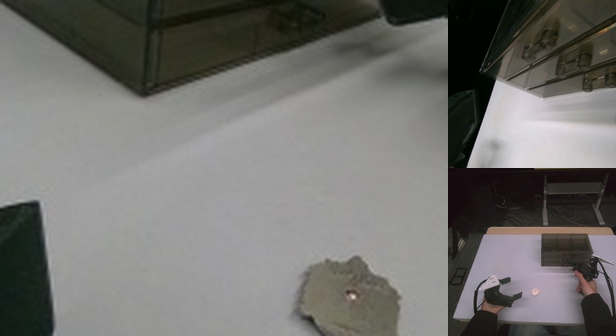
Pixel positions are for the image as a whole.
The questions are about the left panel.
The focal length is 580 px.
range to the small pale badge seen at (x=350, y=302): 194mm
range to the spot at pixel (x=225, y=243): 213mm
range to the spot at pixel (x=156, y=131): 264mm
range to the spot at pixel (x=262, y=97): 304mm
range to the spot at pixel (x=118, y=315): 181mm
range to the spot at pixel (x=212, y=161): 253mm
